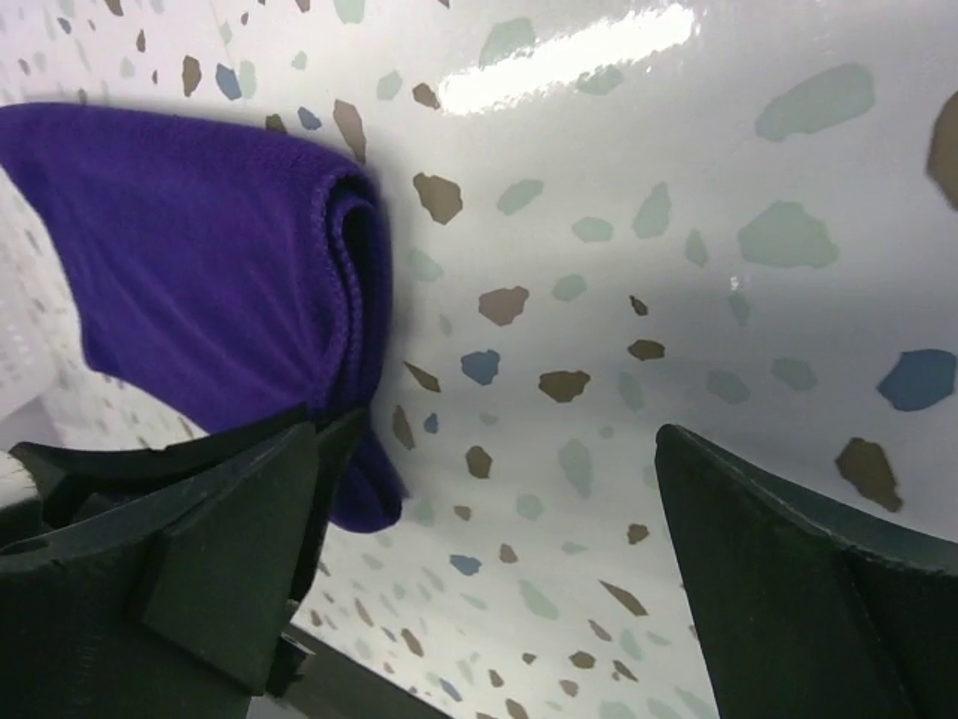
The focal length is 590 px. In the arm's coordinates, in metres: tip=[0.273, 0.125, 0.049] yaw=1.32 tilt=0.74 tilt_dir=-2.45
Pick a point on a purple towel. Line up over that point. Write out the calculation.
Purple towel: at (225, 247)
Going straight down, the gripper lands at: (568, 378)
Gap right in the image ≈ -0.158 m
Gap up in the image ≈ 0.018 m
Image right, in the arm's axes = (cos(yaw), sin(yaw)) = (cos(1.32), sin(1.32)) = (0.248, 0.969)
Image up, in the arm's axes = (-sin(yaw), cos(yaw)) = (-0.969, 0.248)
Move = gap right × image right + gap up × image up = -0.158 × (0.248, 0.969) + 0.018 × (-0.969, 0.248) = (-0.057, -0.149) m
New position = tip + move = (0.273, 0.125) + (-0.057, -0.149) = (0.216, -0.024) m
Distance to move = √((-0.057)² + (-0.149)²) = 0.160 m
Already lined up (within 0.02 m)? 0.160 ≥ 0.02, so no
